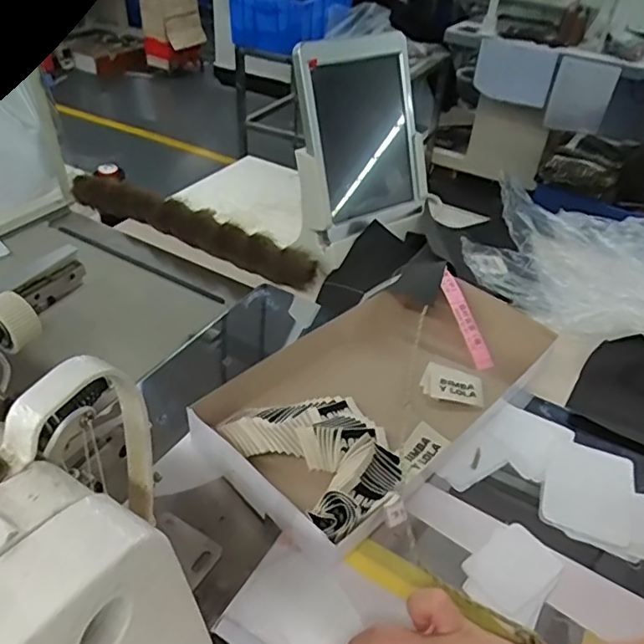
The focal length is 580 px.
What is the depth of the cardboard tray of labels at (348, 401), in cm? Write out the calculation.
Endpoints: (252, 507), (487, 294)
Real span ≈ 27.4 cm
Apparent span = √((487 - 252)² + (507 - 294)²) = 317 px
Depth = focal length × real span / apparent span = 580 × 27.4 / 317 = 50.1 cm
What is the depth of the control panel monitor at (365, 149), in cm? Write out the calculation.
Endpoints: (334, 39), (356, 233)
Real span ≈ 21.5 cm
Apparent span = √((356 - 334)² + (233 - 39)²) = 195 px
Depth = focal length × real span / apparent span = 580 × 21.5 / 195 = 63.9 cm
